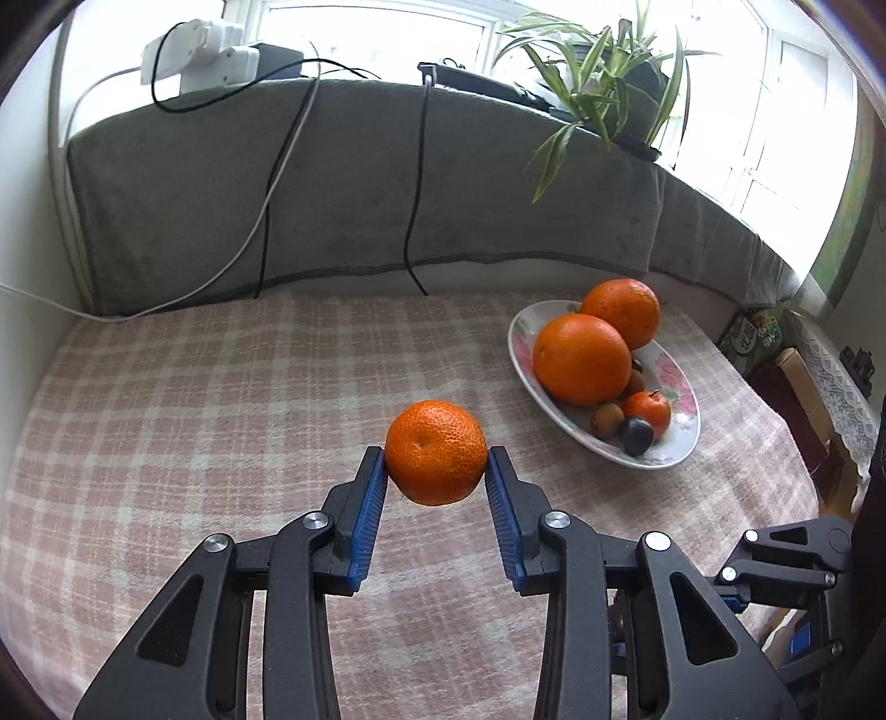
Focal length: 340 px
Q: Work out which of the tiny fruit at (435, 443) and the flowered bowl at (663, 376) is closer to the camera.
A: The tiny fruit is nearer.
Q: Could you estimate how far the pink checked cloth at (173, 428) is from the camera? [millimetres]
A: 172mm.
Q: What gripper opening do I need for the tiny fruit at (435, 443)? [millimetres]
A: 35mm or so.
